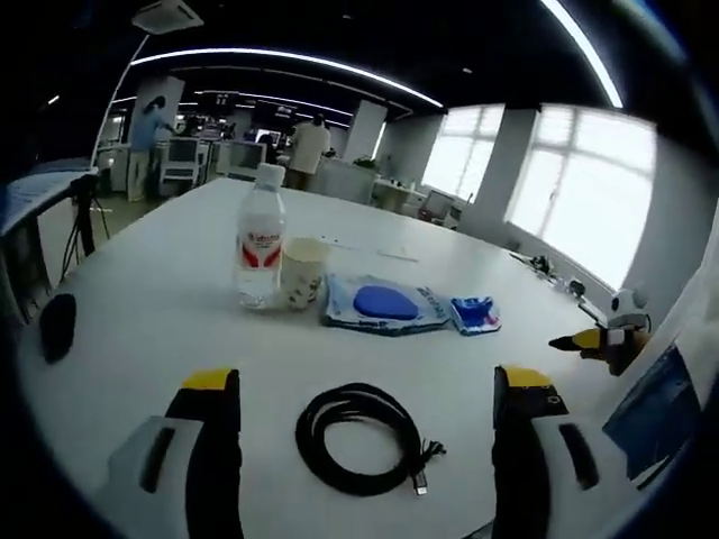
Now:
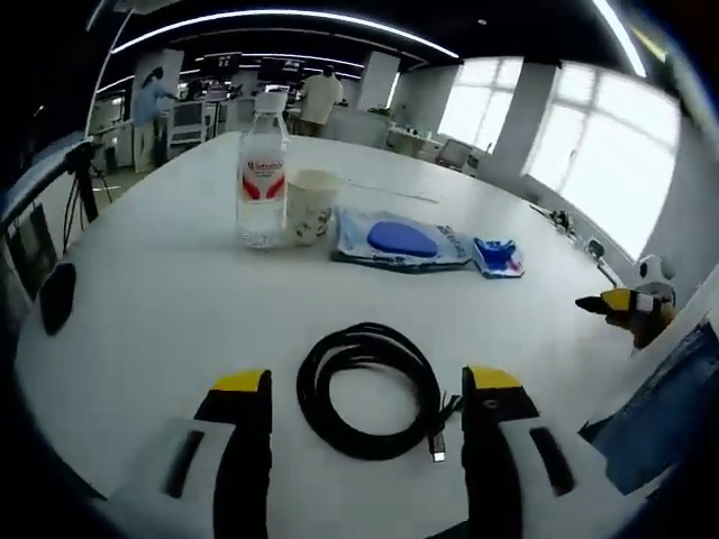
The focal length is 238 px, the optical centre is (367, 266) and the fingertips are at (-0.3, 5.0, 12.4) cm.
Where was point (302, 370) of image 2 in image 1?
[300, 422]
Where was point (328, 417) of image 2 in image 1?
[323, 460]
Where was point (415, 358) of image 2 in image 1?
[398, 412]
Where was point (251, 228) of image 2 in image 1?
[247, 291]
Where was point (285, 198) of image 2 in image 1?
[280, 266]
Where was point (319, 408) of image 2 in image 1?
[316, 453]
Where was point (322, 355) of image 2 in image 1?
[318, 410]
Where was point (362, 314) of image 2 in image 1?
[350, 376]
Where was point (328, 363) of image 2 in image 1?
[322, 416]
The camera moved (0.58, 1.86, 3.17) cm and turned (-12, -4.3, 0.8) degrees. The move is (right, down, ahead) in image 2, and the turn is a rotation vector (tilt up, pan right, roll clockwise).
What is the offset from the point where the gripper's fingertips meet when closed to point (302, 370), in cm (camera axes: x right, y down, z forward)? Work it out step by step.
Match in image 1: (300, 422)
Lens distortion: too large to triangulate
Estimated depth ~ 15.7 cm
Right of the camera ~ -4.7 cm
Down from the camera ~ 7.6 cm
Offset = (right, down, depth) - fingertips = (-4.7, 7.6, 15.7) - (-0.3, 5.0, 12.4) = (-4.4, 2.6, 3.3) cm
Would the fingertips close on that exact spot? no
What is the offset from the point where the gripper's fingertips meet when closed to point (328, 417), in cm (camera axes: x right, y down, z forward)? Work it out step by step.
Match in image 1: (323, 460)
Lens distortion: too large to triangulate
Estimated depth ~ 13.3 cm
Right of the camera ~ -2.6 cm
Down from the camera ~ 10.0 cm
Offset = (right, down, depth) - fingertips = (-2.6, 10.0, 13.3) - (-0.3, 5.0, 12.4) = (-2.3, 5.0, 0.9) cm
Would the fingertips close on that exact spot? no
